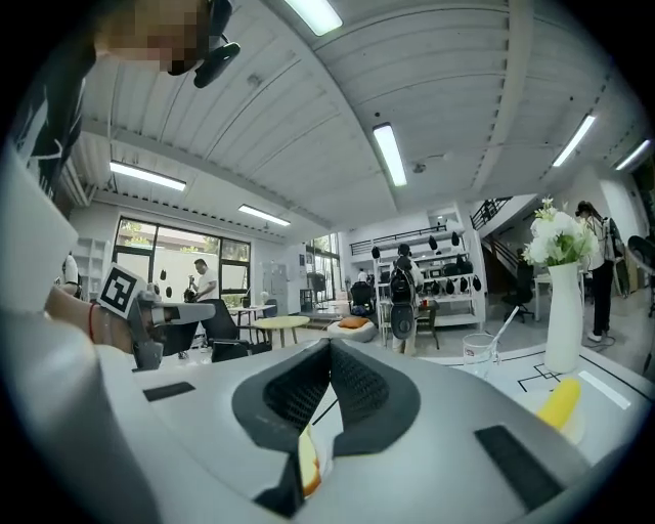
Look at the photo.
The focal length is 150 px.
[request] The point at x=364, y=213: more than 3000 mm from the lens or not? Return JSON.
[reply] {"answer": true}
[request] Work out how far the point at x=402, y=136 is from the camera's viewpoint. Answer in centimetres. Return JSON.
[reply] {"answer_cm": 163.2}
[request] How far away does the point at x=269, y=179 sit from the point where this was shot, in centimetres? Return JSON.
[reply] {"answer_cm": 239.0}
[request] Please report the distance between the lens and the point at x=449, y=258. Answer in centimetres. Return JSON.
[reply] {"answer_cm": 250.6}
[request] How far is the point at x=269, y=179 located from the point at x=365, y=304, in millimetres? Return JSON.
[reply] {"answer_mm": 3319}
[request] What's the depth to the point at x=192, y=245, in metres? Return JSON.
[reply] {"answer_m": 3.146}
